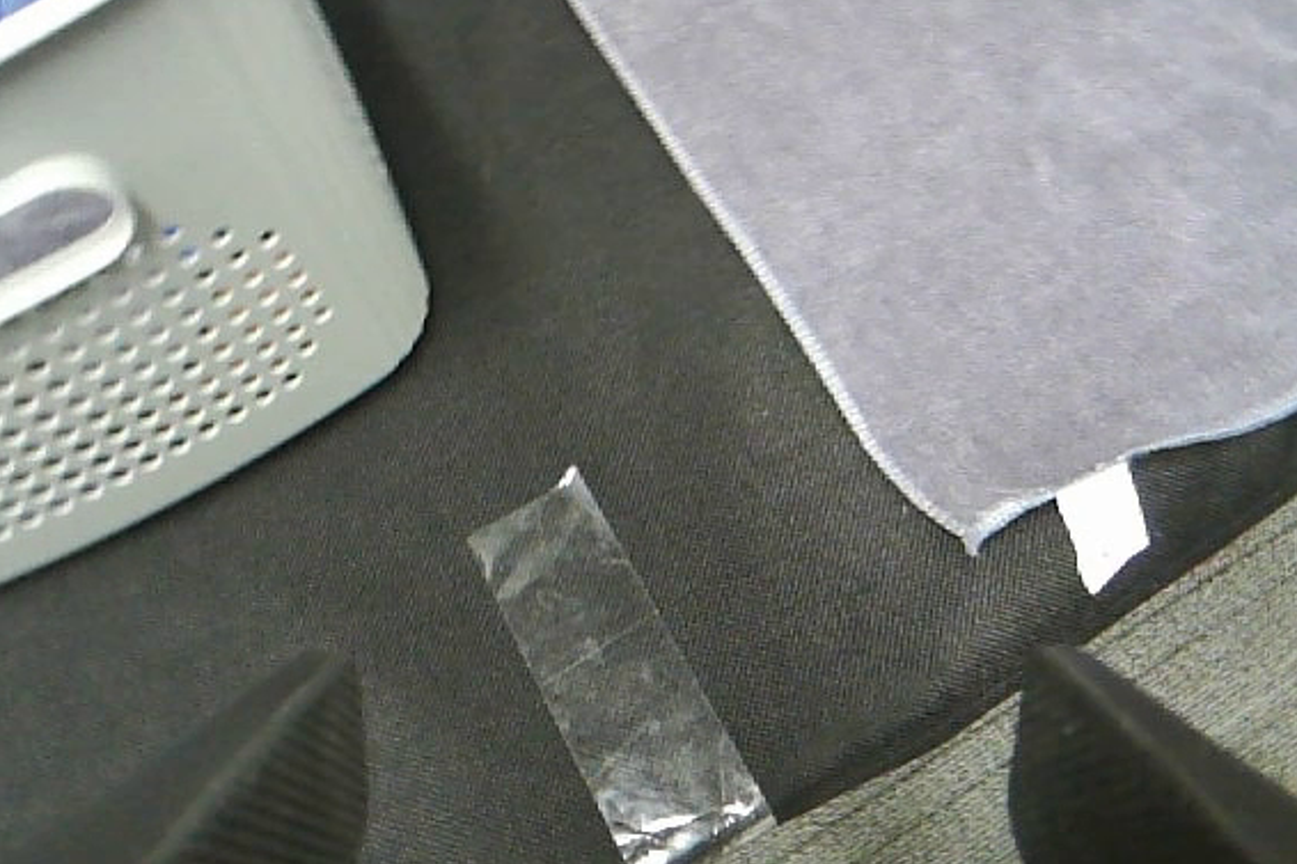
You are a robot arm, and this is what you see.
Which horizontal direction in the frame leads the grey perforated basket at (257, 294) to the small white tag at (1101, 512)? Answer in JSON. -> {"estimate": "right"}
Hey, in this wrist-cam shot, is the grey perforated basket at (257, 294) down or up from the small white tag? Answer in JSON. -> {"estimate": "up"}
Is the width of the small white tag over 39 millimeters? Answer in JSON. -> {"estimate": false}
